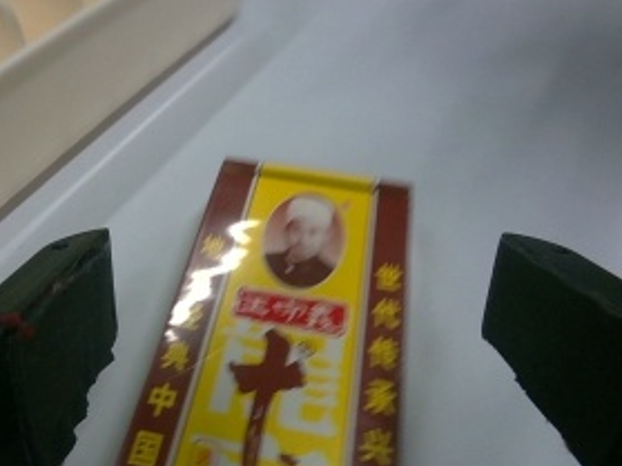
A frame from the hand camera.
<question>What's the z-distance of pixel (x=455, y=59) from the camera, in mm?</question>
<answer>236</answer>
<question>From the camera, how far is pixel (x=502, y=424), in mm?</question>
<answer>131</answer>
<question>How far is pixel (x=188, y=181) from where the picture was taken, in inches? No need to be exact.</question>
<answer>7</answer>
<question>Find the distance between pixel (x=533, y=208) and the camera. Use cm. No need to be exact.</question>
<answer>18</answer>
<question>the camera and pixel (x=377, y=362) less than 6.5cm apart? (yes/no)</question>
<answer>No</answer>
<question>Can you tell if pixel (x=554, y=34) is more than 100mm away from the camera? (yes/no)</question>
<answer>Yes</answer>
